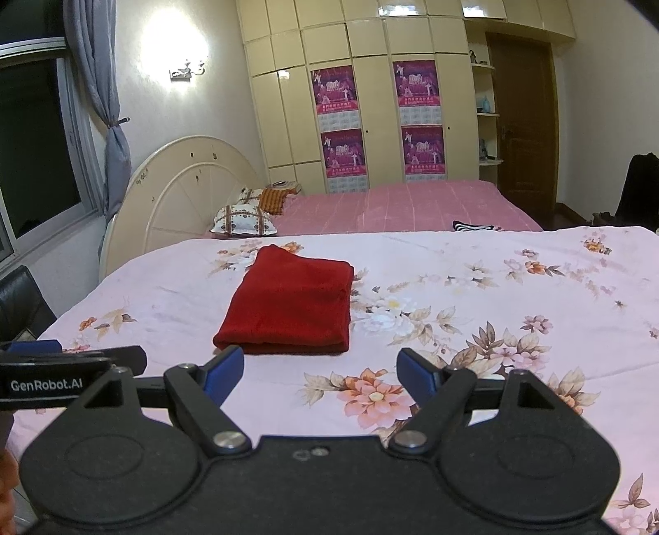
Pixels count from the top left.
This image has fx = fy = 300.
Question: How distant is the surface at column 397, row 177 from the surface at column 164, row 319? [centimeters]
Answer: ~266.9 centimeters

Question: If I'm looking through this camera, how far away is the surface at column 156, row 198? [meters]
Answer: ~1.482 meters

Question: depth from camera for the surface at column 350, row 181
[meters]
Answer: ~2.898 meters

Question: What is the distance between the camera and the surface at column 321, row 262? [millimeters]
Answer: ~617 millimeters

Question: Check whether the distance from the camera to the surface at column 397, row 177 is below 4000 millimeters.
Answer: yep

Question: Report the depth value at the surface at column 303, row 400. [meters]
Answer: ~0.378 meters

